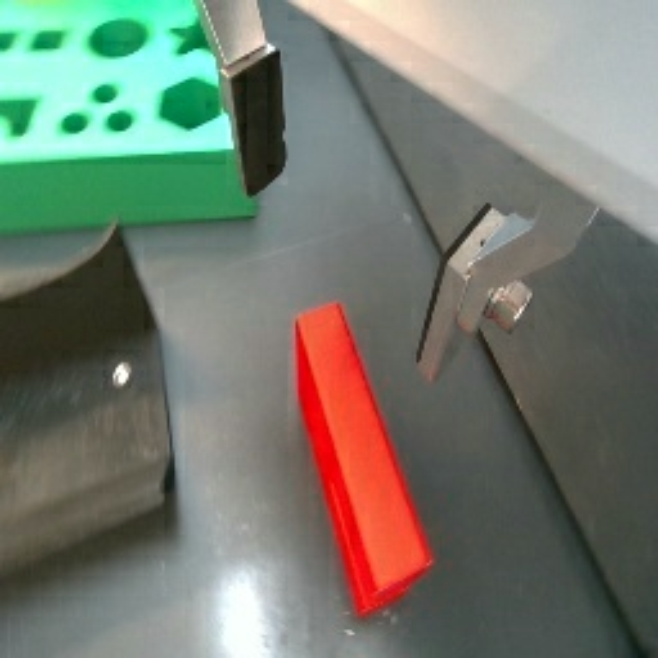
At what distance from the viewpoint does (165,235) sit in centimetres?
30.8

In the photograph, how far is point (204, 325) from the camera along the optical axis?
27.3 cm

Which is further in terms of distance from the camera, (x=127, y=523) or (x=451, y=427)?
(x=451, y=427)

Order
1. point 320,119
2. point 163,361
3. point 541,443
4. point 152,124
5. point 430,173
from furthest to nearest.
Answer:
1. point 320,119
2. point 430,173
3. point 152,124
4. point 163,361
5. point 541,443

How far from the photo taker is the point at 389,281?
29.4 centimetres

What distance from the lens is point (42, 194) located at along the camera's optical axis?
28.4 cm

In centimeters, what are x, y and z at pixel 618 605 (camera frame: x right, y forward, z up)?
(14.9, 20.0, -10.4)

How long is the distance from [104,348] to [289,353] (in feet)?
0.386

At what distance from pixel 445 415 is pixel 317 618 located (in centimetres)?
11.6

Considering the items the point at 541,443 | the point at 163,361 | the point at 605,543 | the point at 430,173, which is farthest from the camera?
the point at 430,173

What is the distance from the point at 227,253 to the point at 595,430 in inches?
9.83

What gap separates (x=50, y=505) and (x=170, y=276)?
13.2cm

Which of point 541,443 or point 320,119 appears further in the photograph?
point 320,119

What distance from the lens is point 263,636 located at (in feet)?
0.639

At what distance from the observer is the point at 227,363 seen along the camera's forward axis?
10.25 inches

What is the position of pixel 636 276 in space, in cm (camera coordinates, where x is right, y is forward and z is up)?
(16.7, 21.0, 2.1)

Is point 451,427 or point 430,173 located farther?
point 430,173

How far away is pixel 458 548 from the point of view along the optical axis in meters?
0.215

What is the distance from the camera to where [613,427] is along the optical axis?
0.684ft

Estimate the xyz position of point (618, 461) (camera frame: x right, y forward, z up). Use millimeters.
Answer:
(153, 205, -51)

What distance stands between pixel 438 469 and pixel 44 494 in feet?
0.715

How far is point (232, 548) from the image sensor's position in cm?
21.2

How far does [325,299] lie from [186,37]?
22.5cm
